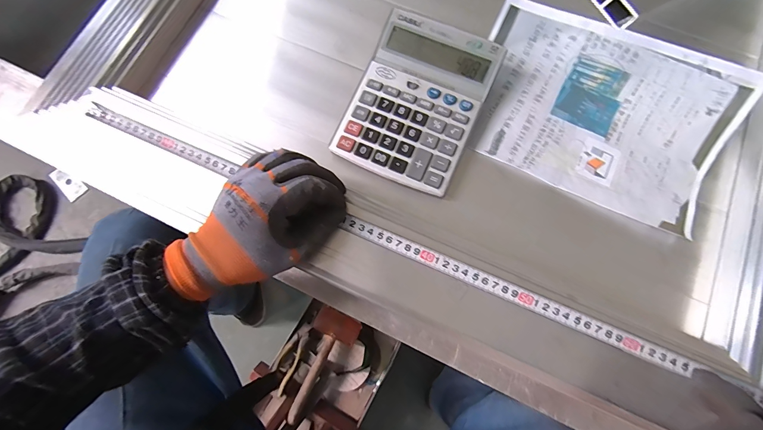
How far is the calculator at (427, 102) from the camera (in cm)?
39.9
